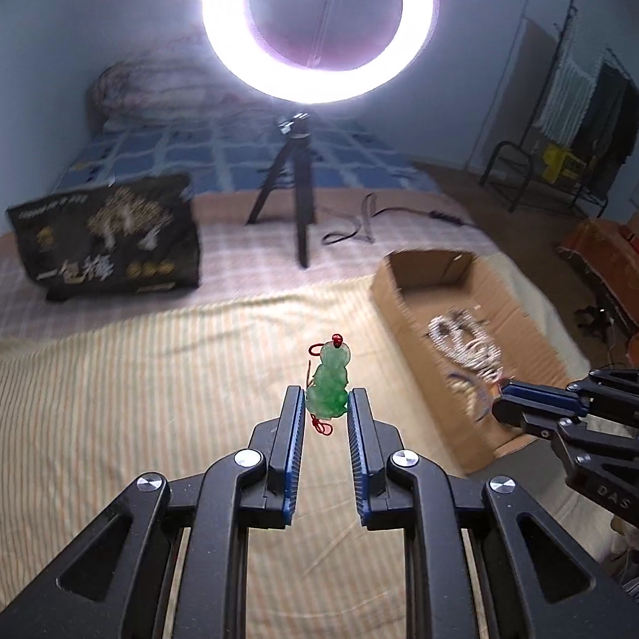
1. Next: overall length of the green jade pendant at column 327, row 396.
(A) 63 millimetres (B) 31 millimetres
B
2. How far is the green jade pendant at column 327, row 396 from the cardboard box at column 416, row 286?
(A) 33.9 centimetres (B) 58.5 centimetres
A
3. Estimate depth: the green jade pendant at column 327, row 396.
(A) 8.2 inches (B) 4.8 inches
B
